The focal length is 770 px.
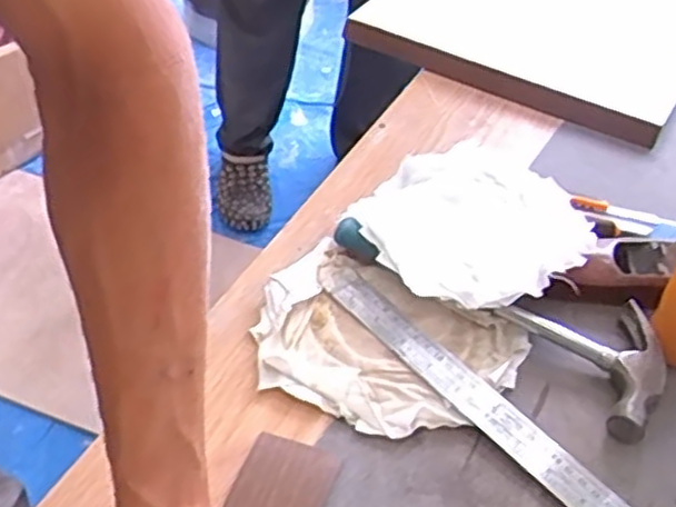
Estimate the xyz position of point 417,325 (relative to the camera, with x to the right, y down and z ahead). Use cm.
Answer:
(5.6, 5.0, 53.9)

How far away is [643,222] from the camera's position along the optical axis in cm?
63.7

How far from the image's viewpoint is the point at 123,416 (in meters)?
0.36

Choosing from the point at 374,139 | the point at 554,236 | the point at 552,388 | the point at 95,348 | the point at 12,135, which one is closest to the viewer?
the point at 95,348

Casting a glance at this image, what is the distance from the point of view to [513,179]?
646 mm

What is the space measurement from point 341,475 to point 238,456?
64mm

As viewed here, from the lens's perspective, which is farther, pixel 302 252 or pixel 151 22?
pixel 302 252

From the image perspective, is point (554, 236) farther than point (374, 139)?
No

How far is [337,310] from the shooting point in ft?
1.79

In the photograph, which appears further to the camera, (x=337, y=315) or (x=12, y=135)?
(x=12, y=135)

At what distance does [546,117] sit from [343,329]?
356 mm

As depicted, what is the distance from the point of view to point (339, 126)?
156.3 centimetres

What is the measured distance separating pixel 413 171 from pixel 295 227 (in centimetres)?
11.3

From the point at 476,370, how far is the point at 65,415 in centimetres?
85.5

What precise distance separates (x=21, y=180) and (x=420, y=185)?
1.16 metres

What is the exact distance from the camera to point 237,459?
1.550 ft

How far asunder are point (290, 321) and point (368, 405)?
0.09m

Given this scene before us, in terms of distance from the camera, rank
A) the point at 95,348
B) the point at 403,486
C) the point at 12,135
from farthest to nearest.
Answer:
the point at 12,135
the point at 403,486
the point at 95,348

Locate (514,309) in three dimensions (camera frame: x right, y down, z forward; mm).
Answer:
(126, 40, 546)

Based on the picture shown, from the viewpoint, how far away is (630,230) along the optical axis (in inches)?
25.02

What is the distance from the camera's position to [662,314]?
0.55 m

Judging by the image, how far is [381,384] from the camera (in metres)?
0.51

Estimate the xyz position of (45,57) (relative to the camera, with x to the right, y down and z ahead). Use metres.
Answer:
(-0.113, -0.076, 0.303)
